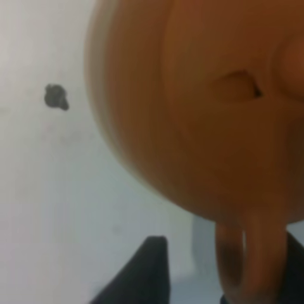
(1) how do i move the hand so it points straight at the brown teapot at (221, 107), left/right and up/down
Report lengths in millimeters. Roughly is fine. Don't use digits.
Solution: One millimetre right and fifty-one millimetres up
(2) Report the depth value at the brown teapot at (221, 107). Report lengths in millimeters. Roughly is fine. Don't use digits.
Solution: Eighty-three millimetres
